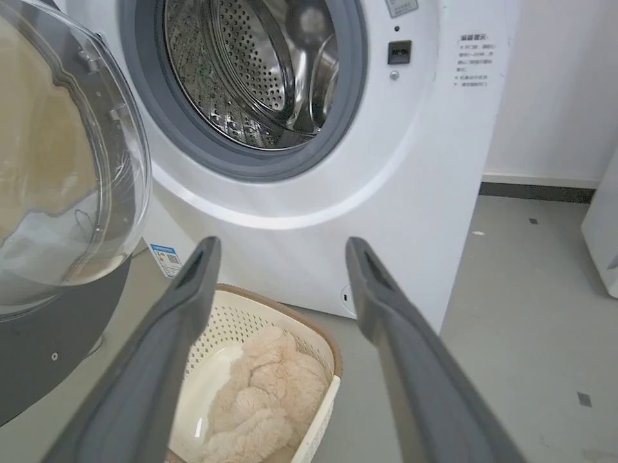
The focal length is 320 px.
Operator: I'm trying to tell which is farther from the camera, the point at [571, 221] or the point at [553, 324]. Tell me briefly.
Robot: The point at [571, 221] is more distant.
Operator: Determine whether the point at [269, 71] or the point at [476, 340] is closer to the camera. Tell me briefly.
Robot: It looks like the point at [476, 340] is nearer.
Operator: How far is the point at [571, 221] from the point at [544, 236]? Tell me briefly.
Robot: I get 9.8 centimetres.
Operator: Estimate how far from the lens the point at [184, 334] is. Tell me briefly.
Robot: It's about 7.7 centimetres away.
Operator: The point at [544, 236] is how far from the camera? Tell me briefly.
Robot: I'd estimate 77.8 centimetres.
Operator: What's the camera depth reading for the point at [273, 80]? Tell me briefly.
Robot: 75.6 centimetres from the camera.
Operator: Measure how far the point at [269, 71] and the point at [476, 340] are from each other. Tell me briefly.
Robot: They're about 71.6 centimetres apart.
